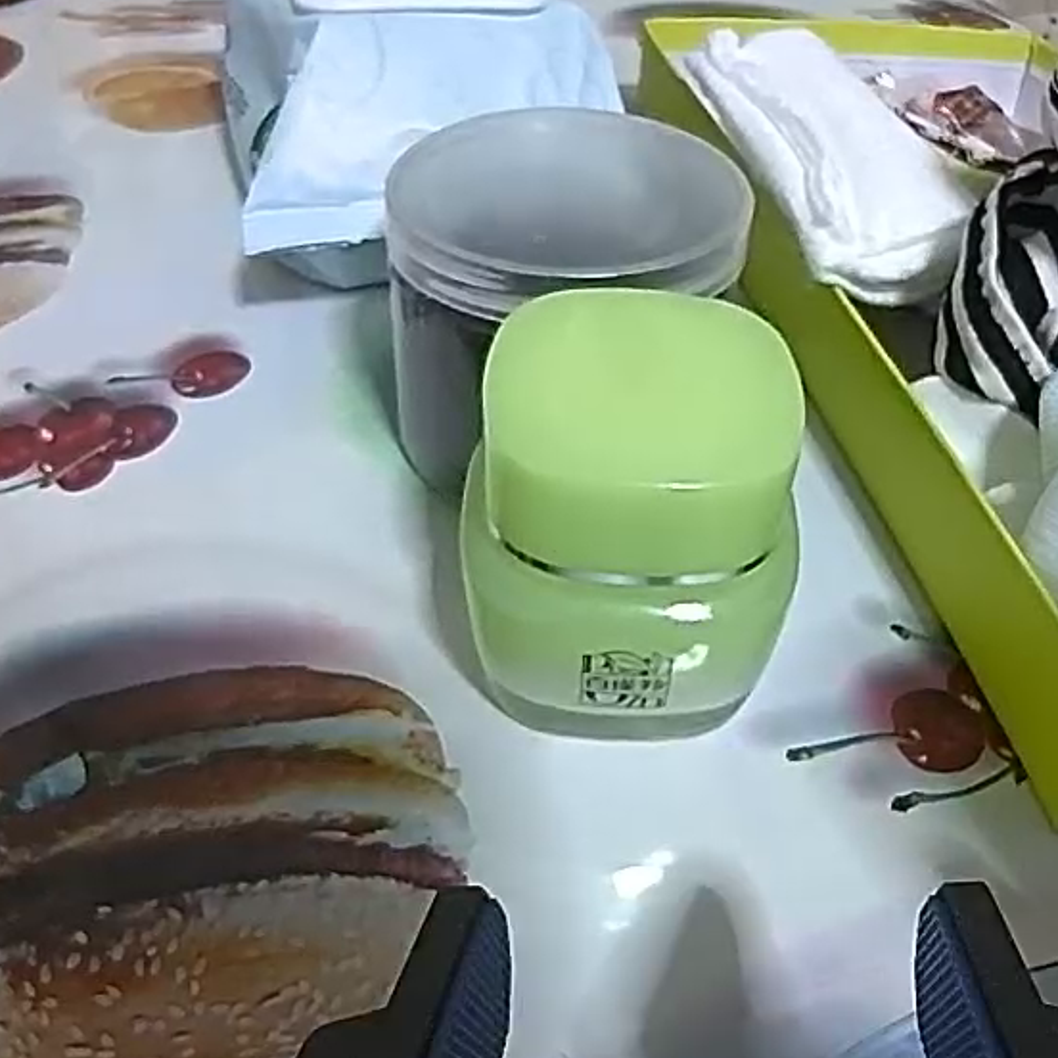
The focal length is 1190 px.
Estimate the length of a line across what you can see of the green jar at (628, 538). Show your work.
Actual size ≈ 7.1 cm
Edge pixels: (620, 730), (639, 290)
Size in pixels = √((639 - 620)² + (730 - 290)²) = 440 px
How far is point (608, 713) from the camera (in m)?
0.192
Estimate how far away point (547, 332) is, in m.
0.176
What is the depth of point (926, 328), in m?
0.283
